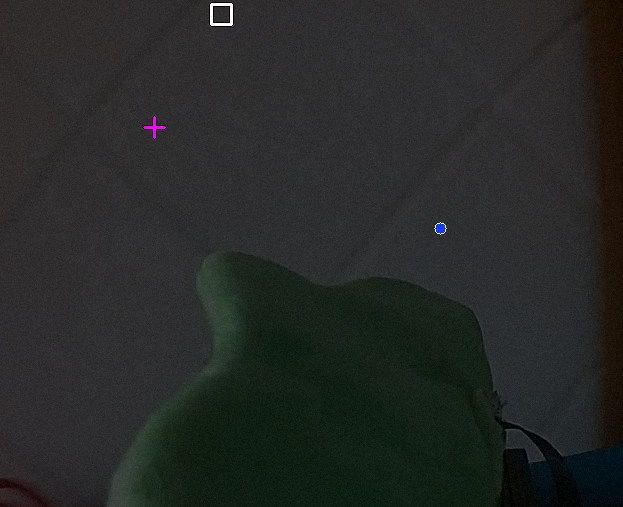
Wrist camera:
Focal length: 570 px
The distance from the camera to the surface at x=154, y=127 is 73.4 cm.
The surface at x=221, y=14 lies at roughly 73.4 cm from the camera.
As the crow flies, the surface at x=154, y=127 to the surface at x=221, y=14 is 17.9 cm.
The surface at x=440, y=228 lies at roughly 78.2 cm from the camera.
